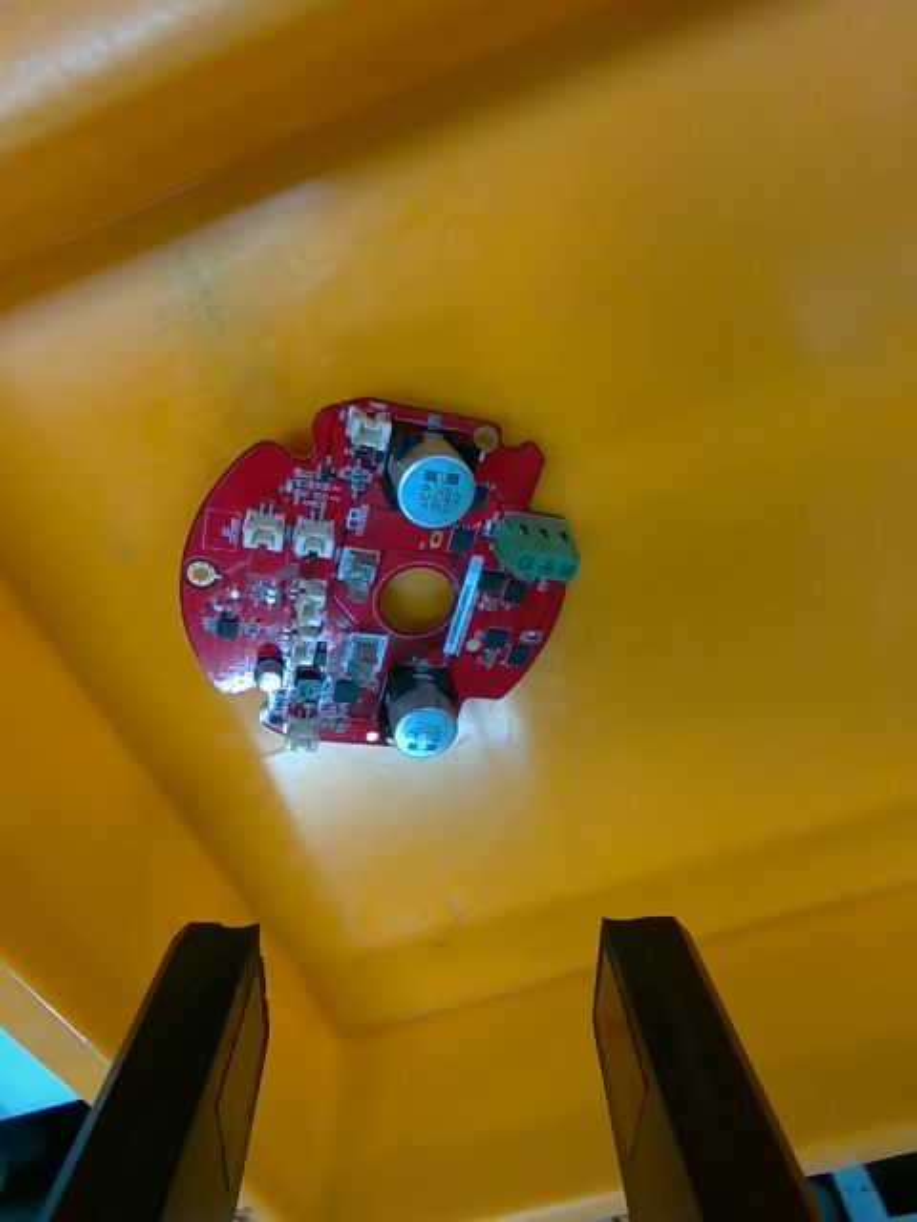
Operator: If a camera held a short fixed distance away must tile images to capture a whole object, which of the small green connector at column 524, row 545 or the circuit board at column 287, row 579 would need more tiles?
Robot: The circuit board.
Operator: If a camera's view just spans the circuit board at column 287, row 579, would the small green connector at column 524, row 545 at that same distance fit inside it too?
Robot: Yes.
Operator: Does the part of the circuit board at column 287, row 579 lie within pixel columns width / 2 to width?
Robot: No.
